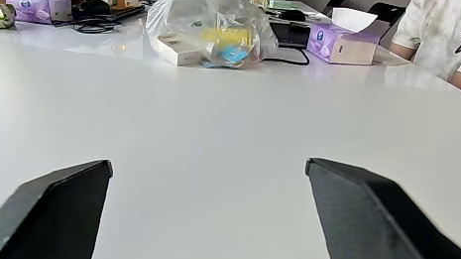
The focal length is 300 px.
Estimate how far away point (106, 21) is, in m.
0.79
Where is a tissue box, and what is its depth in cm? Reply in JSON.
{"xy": [37, 7], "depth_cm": 71.4}
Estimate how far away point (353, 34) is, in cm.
61.2
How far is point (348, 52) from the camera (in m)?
0.63
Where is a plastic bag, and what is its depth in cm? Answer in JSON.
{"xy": [206, 14], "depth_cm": 55.0}
